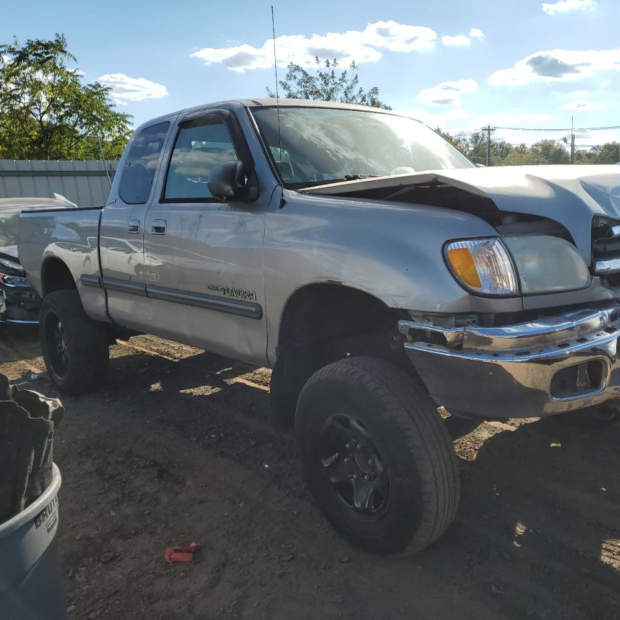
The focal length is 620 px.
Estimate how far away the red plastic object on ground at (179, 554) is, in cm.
283.2
